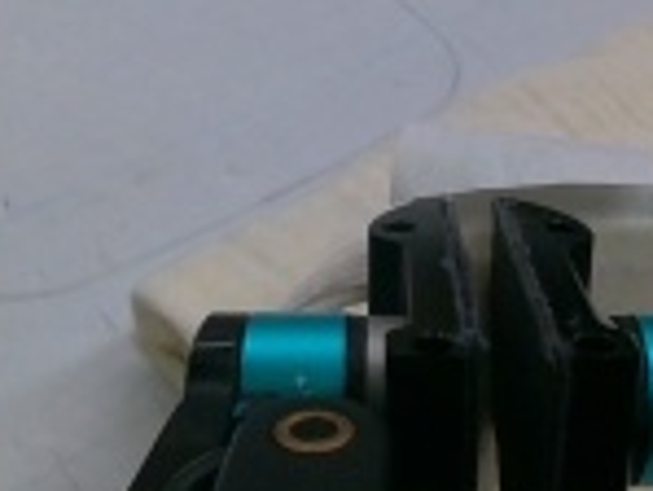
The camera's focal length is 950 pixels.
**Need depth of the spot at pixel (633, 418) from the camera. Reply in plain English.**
The depth is 7.8cm.

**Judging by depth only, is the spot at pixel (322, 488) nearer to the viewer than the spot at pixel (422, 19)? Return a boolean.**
True

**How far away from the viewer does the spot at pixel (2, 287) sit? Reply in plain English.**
It's about 19.1cm away.

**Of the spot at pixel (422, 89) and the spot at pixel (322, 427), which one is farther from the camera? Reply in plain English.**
The spot at pixel (422, 89).

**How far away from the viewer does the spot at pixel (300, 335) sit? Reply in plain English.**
Roughly 8.4cm.

